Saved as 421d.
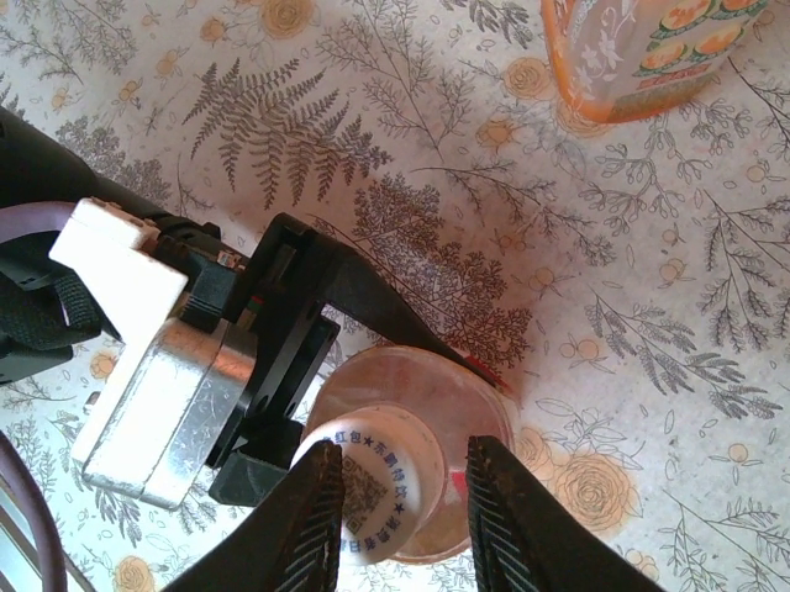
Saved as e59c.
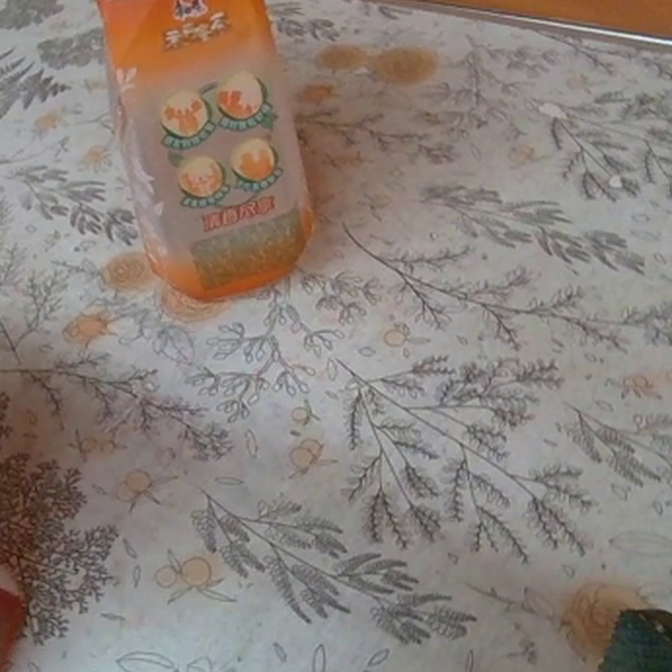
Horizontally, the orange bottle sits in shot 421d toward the right.
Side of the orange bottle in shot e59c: left.
